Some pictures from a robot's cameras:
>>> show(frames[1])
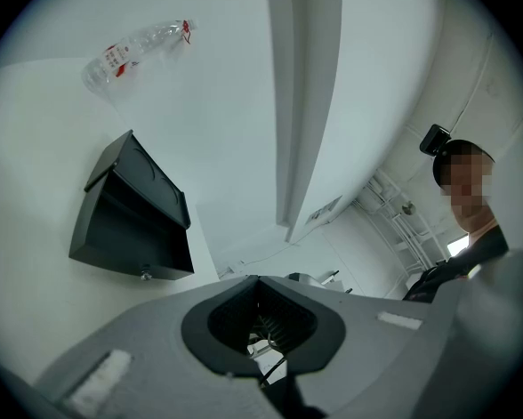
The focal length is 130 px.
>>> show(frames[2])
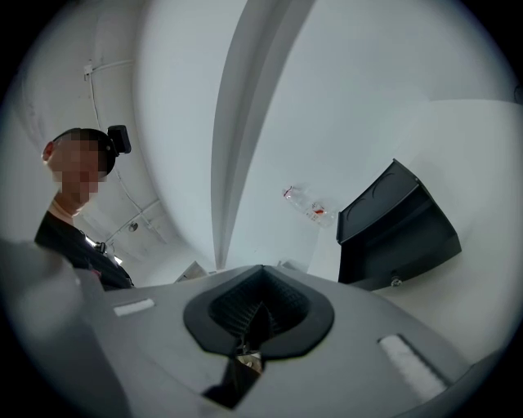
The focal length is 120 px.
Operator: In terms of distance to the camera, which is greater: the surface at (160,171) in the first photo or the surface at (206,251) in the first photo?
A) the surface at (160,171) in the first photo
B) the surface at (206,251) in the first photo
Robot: B
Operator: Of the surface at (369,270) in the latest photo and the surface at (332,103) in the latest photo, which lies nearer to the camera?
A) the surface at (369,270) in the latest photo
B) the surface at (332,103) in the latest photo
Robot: A
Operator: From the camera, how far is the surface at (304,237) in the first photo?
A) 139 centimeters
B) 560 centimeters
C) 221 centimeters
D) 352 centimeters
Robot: C
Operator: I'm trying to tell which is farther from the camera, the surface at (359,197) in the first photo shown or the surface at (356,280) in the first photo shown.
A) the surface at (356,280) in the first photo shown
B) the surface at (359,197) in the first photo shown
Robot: B
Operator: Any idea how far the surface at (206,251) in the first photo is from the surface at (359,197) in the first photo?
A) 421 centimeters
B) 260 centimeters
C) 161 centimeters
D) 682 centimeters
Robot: B
